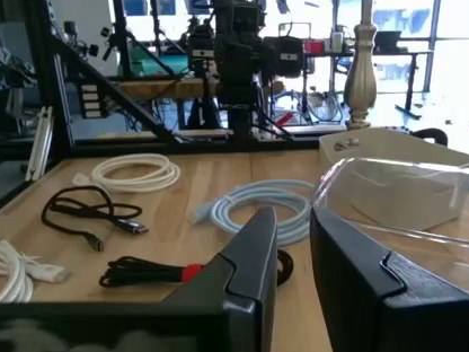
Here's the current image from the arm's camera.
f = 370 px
Query: The white bin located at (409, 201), left or right of the fingertips, and how much in cm?
Result: Right: 16.1 cm
Query: How far forward of the tool tip is the white bin, along the tool axis in cm?
Result: 30.1 cm
